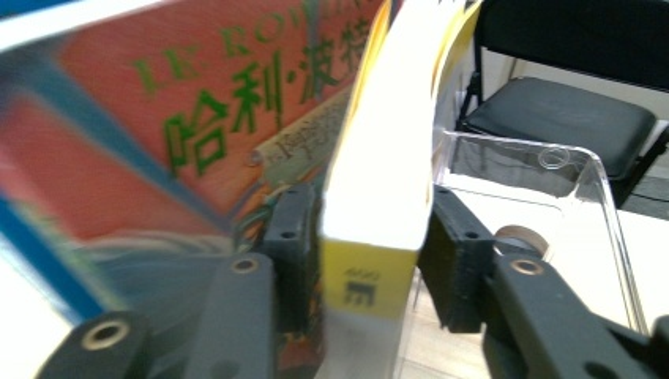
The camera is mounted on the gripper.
<question>Give the depth of the spot at pixel 90,131 relative to the camera. Use centimeters. Round it.</question>
<answer>8</answer>
<question>Tell me the distance from the viewpoint to the spot at pixel 223,48. Use centimeters. Round it.</question>
<answer>10</answer>
<question>Please determine how far apart the spot at pixel 508,92 and the spot at pixel 231,185 are. Use centimeters. Round it.</question>
<answer>114</answer>
